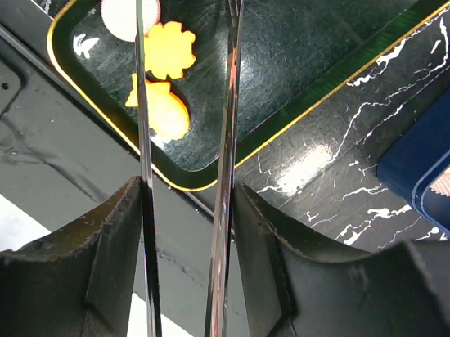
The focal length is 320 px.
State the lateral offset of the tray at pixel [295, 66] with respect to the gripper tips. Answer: 3.5 inches to the right
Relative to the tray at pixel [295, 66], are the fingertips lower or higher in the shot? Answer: Lower
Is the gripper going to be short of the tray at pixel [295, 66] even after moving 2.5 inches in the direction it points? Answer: Yes
